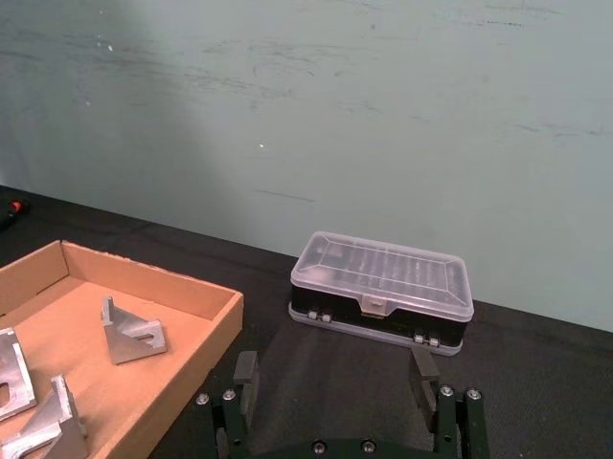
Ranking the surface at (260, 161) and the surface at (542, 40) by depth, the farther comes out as the surface at (260, 161).
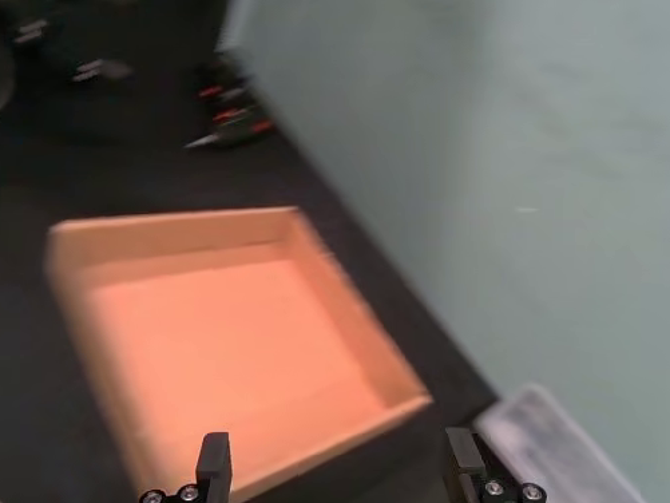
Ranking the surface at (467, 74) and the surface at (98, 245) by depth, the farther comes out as the surface at (467, 74).
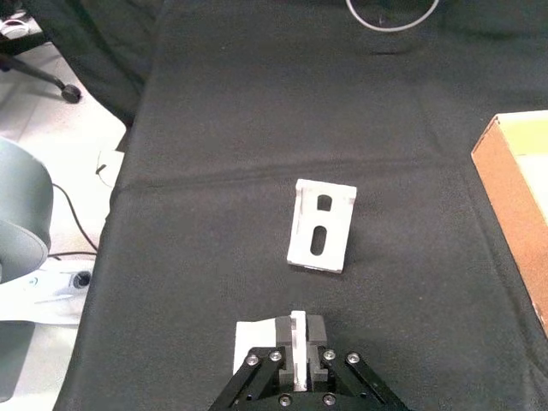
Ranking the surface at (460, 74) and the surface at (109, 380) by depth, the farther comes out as the surface at (460, 74).
